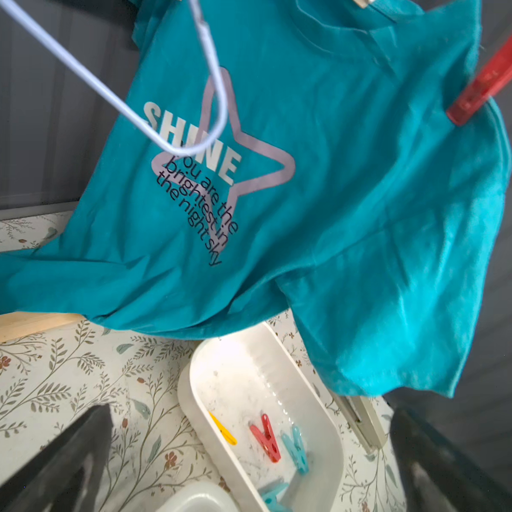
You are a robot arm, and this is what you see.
<question>Is the red clothespin at (498, 73) positioned less than 50 cm from the arm's fingertips? Answer yes or no.</question>
<answer>Yes</answer>
